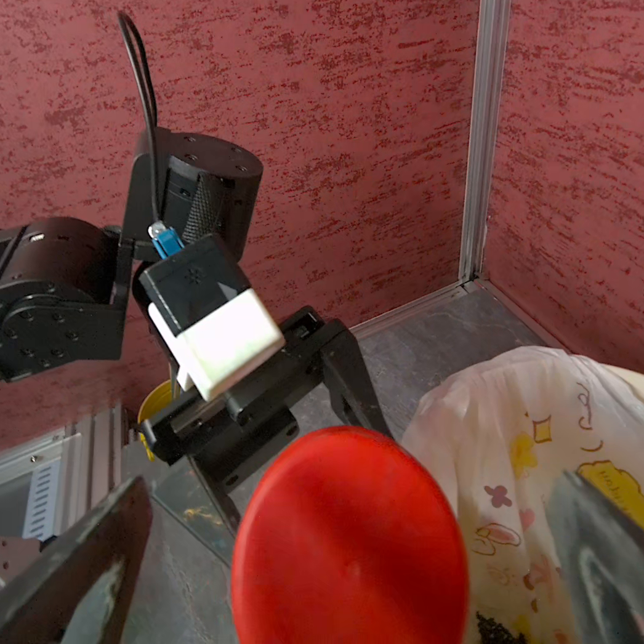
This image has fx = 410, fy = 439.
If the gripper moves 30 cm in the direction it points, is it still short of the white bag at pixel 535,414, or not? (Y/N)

N

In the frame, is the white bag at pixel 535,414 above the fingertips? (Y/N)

Y

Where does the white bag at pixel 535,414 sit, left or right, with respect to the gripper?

right

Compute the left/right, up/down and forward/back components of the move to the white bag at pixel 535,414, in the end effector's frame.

14.9 cm right / 15.8 cm down / 18.6 cm forward

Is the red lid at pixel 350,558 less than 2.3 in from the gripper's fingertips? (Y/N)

Y

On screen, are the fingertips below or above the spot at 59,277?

below

